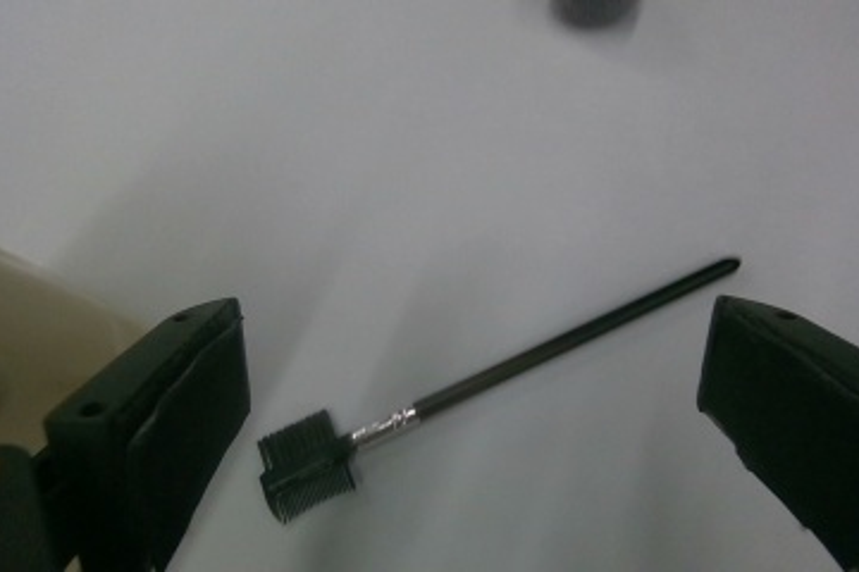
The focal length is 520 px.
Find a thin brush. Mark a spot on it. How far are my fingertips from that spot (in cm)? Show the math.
Where the fingertips would meet: at (464, 320), depth ≈ 11.4 cm
Thin brush: at (306, 456), depth ≈ 15.2 cm
Ahead = object depth − fingertip depth = 15.2 − 11.4 = 3.8 cm
Right of the fingertips ≈ -4.3 cm
Down from the fingertips ≈ 4.3 cm
Distance = √(ahead² + right² + down²) = √(3.8² + (-4.3)² + 4.3²) = 7.2 cm
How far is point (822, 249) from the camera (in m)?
0.171
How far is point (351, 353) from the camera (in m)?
0.164
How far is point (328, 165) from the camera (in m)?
0.187
